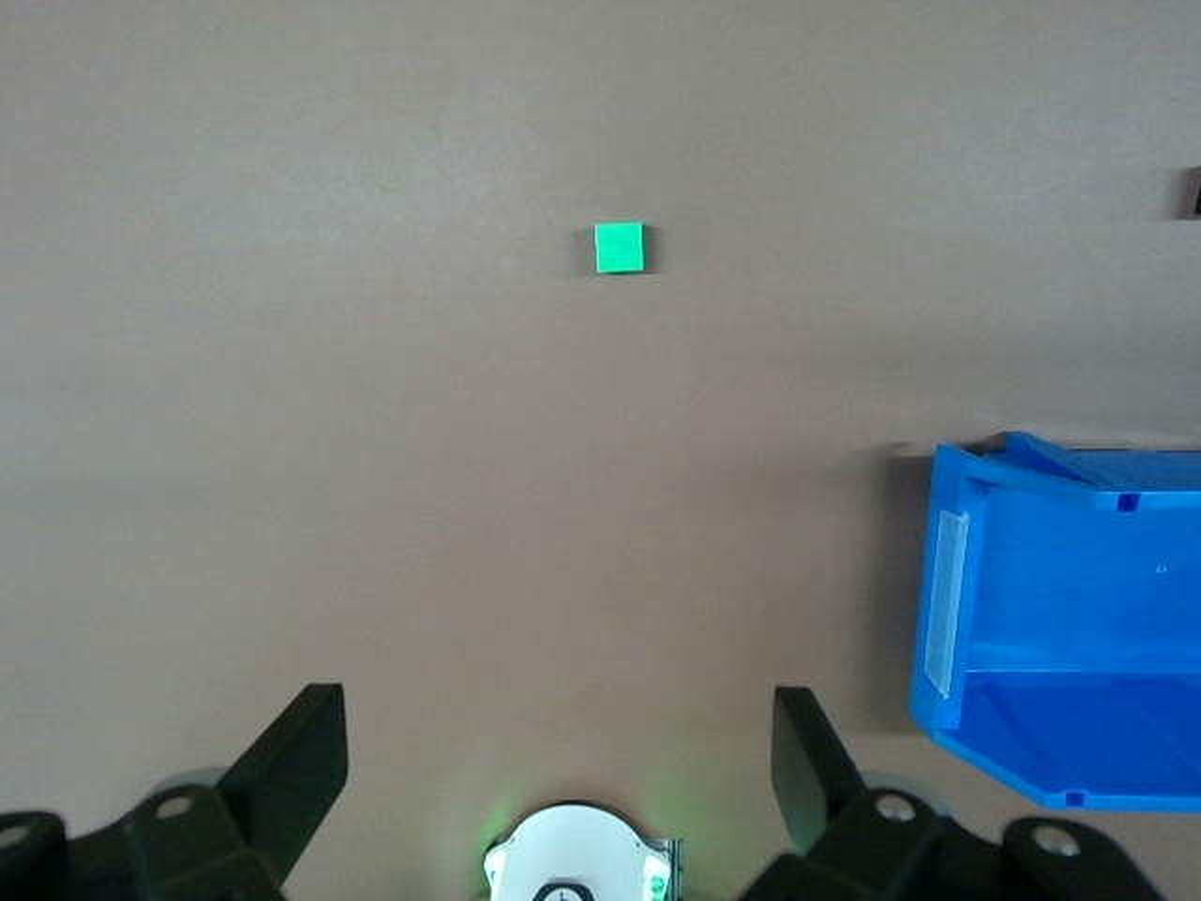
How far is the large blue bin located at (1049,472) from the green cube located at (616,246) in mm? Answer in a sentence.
A straight line from the large blue bin to the green cube would be 355mm long.
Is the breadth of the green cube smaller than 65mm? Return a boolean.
true
